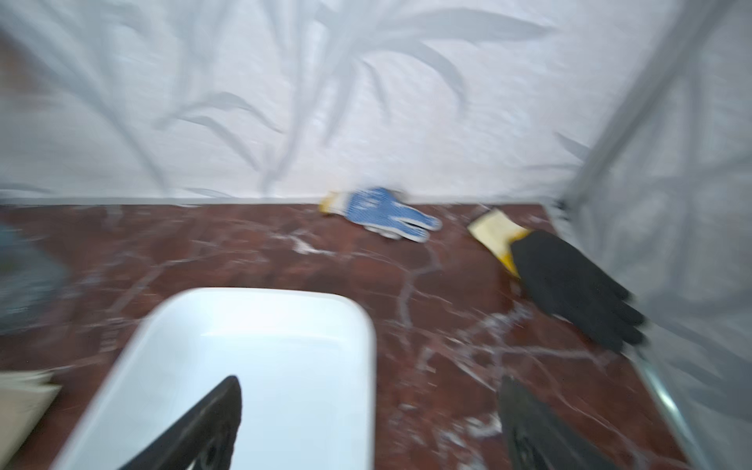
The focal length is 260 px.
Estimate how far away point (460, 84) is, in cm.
40.0
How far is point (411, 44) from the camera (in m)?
0.366
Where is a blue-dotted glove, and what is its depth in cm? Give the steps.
Position in the image: (372, 208)
Endpoints: (335, 193), (429, 229)
Size in the image = sqrt((429 - 335)**2 + (229 - 193)**2) = 101 px
Actual size ~ 19.3 cm
Distance from the camera = focal length * actual size / size in the image = 260 * 19.3 / 101 = 49.7 cm
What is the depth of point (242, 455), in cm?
27.0
